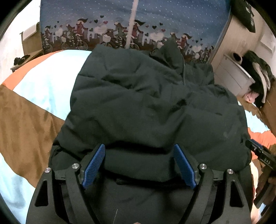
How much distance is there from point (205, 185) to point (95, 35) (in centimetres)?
81.7

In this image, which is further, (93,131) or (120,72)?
(120,72)

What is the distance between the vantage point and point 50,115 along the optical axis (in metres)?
0.145

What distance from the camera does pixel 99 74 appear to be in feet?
0.499

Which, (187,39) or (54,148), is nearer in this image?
(54,148)

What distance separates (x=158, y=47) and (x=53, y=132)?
2.548 feet

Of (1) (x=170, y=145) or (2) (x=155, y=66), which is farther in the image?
(2) (x=155, y=66)

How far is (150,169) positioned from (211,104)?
6.07 inches

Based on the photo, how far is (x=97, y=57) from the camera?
17.4cm

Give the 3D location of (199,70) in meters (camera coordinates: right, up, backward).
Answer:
(0.203, 0.154, -0.287)

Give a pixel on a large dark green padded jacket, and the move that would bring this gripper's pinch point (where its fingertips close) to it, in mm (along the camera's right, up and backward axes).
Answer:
[146,107], offset (10, 47, -9)

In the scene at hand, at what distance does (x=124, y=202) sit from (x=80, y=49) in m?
0.880

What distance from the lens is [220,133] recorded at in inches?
4.70

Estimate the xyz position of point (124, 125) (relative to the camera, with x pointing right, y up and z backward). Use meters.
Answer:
(-0.016, -0.011, -0.122)

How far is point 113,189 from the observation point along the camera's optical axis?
0.117 m

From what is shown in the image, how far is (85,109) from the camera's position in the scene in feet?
0.407

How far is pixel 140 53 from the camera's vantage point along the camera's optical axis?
233mm

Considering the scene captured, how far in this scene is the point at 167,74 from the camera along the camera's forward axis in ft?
0.793
